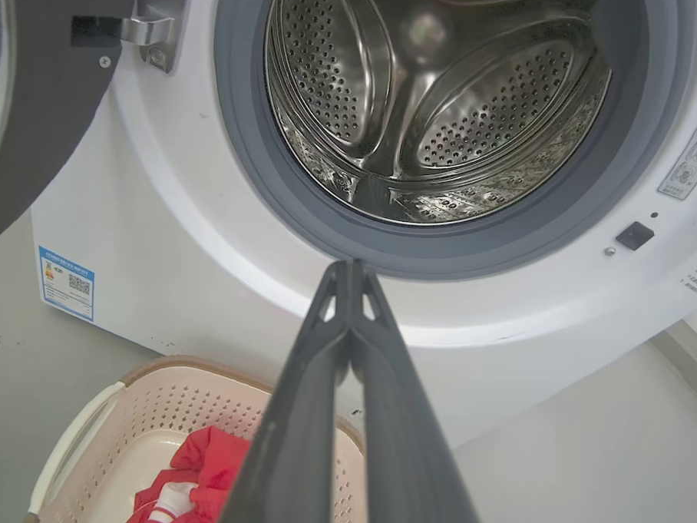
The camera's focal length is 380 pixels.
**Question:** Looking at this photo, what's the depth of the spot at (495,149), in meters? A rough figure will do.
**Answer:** 0.68m

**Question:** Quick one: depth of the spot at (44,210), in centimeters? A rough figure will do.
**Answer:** 39cm

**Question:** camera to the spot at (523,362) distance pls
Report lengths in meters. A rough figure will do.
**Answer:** 0.41m

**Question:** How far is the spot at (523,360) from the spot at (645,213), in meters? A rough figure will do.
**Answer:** 0.19m

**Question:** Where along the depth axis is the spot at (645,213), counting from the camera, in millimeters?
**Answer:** 300mm

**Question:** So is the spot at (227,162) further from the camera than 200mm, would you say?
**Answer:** yep

